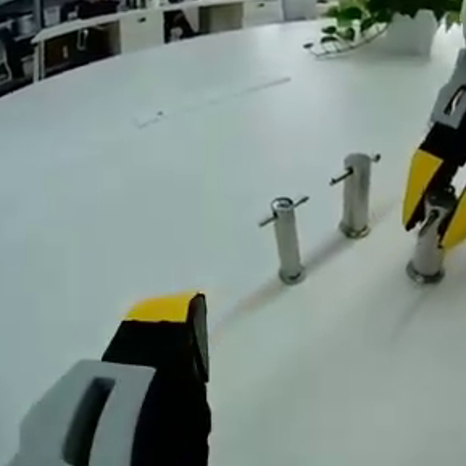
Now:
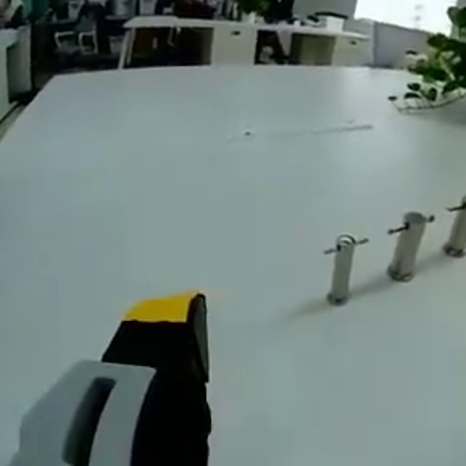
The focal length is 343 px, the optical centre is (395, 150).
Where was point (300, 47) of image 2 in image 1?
[209, 20]
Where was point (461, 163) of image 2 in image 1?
[393, 98]
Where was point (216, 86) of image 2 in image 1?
[129, 72]
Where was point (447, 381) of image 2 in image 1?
[439, 341]
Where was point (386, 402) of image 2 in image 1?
[378, 384]
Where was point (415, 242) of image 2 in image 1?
[363, 189]
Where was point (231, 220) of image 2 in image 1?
[157, 210]
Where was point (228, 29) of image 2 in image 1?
[133, 18]
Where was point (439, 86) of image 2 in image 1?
[355, 25]
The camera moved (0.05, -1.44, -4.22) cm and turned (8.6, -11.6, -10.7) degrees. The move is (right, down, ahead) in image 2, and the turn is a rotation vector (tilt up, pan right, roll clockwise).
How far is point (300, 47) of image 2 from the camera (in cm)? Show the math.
Match in image 1: (209, 20)
Lens distortion: too large to triangulate
Depth by eye ~ 376.7 cm
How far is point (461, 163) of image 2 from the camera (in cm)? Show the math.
Match in image 1: (393, 98)
Lens distortion: small
With the camera's turn undone = (393, 98) rotated by (-8.6, 11.6, 10.7) degrees = (468, 156)
Disparity in x = 468 - 461 = 7 px, too small to triangulate
Depth by eye ~ 60.5 cm
